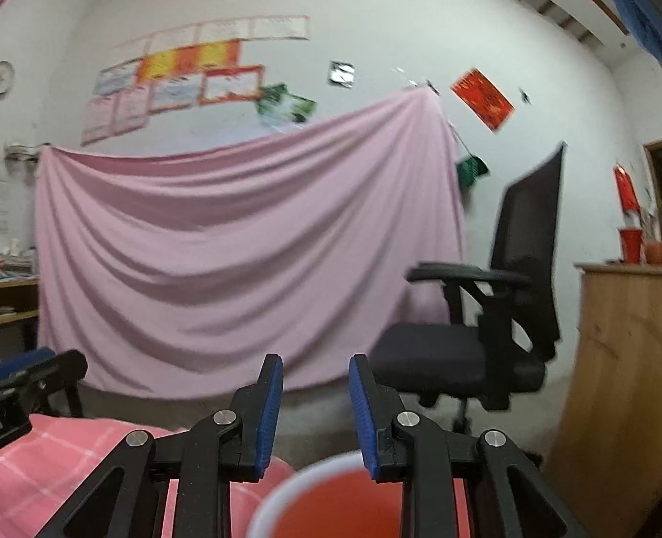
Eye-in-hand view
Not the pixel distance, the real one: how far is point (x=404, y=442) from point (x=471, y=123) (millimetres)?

1513 mm

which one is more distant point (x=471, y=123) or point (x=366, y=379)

Point (x=471, y=123)

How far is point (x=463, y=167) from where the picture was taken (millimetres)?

1044 mm

